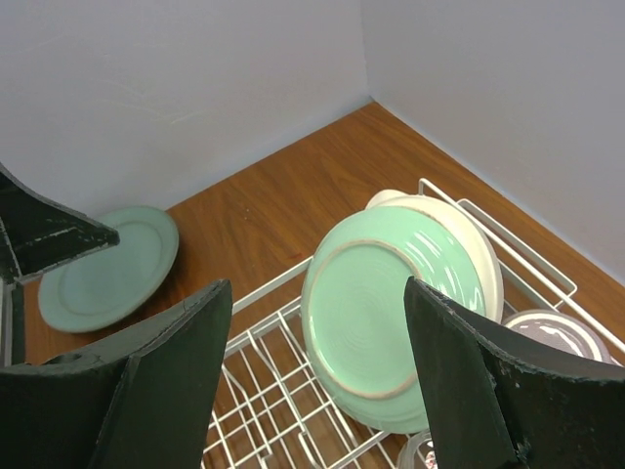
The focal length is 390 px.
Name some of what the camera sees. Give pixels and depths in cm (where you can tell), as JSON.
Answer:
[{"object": "purple cup", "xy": [551, 337]}, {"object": "green plate", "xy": [386, 318], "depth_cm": 32.0}]

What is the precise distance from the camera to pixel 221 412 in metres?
0.442

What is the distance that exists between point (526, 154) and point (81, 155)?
636 mm

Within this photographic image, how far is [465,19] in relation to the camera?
1.515 feet

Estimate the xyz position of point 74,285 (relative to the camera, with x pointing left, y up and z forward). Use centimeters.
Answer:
(36.6, -6.8, 56.7)

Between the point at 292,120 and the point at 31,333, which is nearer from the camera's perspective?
the point at 31,333

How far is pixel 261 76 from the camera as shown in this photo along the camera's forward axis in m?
0.640

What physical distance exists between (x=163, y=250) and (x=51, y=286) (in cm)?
17.8

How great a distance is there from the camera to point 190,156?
67.1 cm

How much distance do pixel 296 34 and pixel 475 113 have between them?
1.032 ft

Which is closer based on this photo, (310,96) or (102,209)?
(102,209)

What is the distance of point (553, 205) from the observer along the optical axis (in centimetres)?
48.0

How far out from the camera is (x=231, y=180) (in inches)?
27.06

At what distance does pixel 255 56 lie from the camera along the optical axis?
24.15 inches

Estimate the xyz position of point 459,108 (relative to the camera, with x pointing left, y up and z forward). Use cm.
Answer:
(-20.1, 19.0, 55.1)

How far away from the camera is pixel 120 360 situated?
0.071 m

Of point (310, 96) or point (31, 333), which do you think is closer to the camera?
point (31, 333)

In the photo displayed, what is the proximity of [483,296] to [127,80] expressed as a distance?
1.810ft
